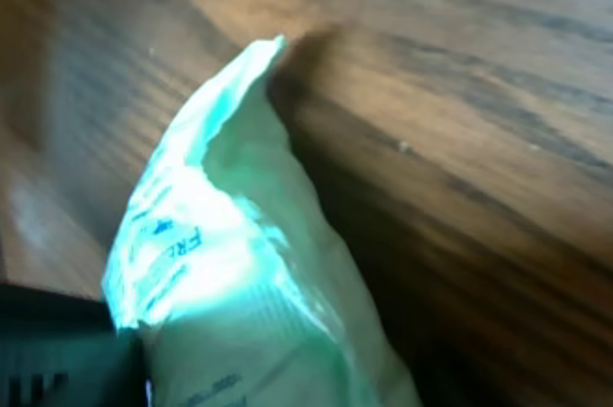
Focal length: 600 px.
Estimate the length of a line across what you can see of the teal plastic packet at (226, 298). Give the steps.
Real size ≈ 3.4 cm
Endpoints: (136, 328), (350, 257)
Apparent size = √((350 - 136)² + (328 - 257)²) = 225 px
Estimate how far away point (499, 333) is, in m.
0.087
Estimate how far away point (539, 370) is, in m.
0.084
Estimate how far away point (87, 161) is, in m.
0.150
